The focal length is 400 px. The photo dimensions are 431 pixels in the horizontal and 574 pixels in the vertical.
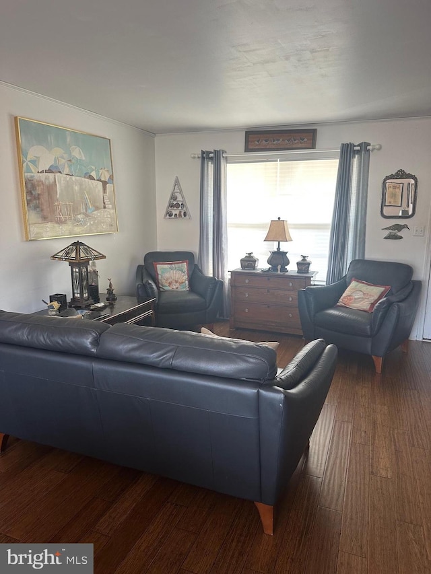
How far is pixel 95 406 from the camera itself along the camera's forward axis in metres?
1.90

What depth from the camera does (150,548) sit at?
1667 mm

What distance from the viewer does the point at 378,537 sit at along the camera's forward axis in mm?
1741

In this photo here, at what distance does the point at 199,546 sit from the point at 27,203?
2883mm

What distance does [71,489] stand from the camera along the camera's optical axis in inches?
79.3

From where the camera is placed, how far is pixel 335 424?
2.69 metres

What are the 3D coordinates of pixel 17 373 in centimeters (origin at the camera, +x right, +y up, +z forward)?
(-99, -43, 200)

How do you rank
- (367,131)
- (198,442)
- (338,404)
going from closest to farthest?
(198,442)
(338,404)
(367,131)

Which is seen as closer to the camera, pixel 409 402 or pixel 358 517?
pixel 358 517

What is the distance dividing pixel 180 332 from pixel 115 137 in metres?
3.37

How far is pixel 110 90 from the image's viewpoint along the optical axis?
325 cm

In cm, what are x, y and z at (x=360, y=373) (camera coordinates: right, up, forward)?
(128, -76, 356)

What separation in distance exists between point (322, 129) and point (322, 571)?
4.20 metres

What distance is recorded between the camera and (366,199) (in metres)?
4.43

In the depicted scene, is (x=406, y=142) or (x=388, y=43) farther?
(x=406, y=142)

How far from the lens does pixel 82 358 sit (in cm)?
187

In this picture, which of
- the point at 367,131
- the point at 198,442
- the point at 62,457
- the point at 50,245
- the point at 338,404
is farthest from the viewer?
the point at 367,131

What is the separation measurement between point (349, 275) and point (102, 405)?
3.26 meters

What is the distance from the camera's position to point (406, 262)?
4.39 meters

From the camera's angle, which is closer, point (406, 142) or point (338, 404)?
point (338, 404)

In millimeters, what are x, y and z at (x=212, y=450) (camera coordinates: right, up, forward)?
(-13, -705, 1731)

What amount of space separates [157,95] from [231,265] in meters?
2.38

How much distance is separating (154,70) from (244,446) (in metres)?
2.47
